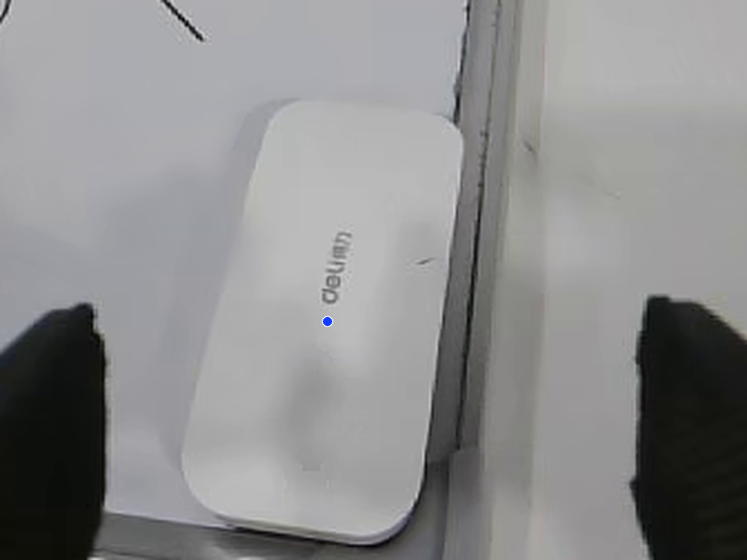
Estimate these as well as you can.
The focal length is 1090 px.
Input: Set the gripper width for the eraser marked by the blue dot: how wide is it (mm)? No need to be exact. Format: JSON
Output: {"answer_mm": 61}
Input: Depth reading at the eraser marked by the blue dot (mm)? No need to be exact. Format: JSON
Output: {"answer_mm": 295}
